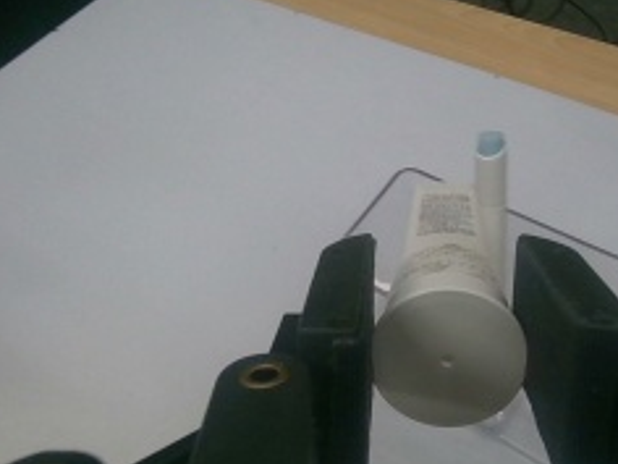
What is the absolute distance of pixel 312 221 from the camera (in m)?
0.380

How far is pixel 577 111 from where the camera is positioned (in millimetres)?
386

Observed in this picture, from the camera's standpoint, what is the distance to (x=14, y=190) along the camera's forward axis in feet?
1.505

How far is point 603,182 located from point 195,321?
0.893ft

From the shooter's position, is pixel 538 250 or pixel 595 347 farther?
pixel 538 250

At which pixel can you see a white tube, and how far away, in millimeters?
(446, 326), 84 millimeters

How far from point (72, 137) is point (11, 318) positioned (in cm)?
16.2

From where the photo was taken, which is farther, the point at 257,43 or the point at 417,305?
the point at 257,43

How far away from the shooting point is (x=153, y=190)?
0.429 meters

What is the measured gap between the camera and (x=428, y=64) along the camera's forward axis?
449 mm

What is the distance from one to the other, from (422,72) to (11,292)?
33.1 cm

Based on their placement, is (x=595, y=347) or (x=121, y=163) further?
(x=121, y=163)

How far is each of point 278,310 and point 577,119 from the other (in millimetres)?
245

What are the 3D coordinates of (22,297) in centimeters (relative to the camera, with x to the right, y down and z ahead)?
(-18.4, 4.3, 39.5)

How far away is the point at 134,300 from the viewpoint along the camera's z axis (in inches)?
14.69

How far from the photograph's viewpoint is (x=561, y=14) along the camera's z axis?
5.143 ft

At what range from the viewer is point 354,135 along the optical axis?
1.376 ft

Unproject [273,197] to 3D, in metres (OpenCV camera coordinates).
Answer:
(-0.023, -0.023, 0.400)
